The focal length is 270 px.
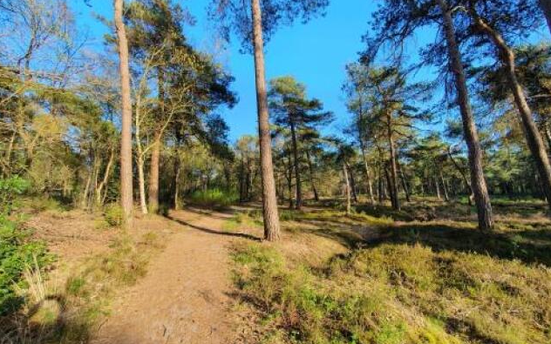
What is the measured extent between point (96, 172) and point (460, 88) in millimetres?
19367

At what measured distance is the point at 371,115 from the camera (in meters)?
18.6

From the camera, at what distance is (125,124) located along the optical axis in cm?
840

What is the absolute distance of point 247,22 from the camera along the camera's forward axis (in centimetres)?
1027

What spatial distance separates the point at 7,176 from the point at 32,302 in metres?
1.86

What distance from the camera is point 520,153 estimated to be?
126ft

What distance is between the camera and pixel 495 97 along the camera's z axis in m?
10.4

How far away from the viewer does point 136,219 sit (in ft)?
33.7

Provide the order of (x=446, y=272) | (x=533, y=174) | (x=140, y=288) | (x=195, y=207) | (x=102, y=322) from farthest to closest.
(x=533, y=174)
(x=195, y=207)
(x=446, y=272)
(x=140, y=288)
(x=102, y=322)

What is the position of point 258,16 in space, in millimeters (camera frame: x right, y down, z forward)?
(-546, -4983, 8569)

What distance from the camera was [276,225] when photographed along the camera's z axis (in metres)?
7.63

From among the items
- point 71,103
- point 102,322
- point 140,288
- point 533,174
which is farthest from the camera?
point 533,174

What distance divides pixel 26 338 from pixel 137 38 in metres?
11.9

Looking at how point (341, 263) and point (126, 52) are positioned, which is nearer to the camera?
point (341, 263)

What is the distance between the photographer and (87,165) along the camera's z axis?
1842 centimetres

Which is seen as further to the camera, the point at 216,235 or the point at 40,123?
the point at 216,235

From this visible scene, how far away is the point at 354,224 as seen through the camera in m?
12.3

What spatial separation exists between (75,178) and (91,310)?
66.3 ft

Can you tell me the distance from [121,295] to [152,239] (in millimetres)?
3114

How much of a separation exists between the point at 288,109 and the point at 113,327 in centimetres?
1770

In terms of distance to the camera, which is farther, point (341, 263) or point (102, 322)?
point (341, 263)

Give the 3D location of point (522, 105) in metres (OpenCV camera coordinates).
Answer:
(7.62, -2.04, 8.24)

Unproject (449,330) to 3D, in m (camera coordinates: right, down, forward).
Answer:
(2.48, 2.26, 3.82)
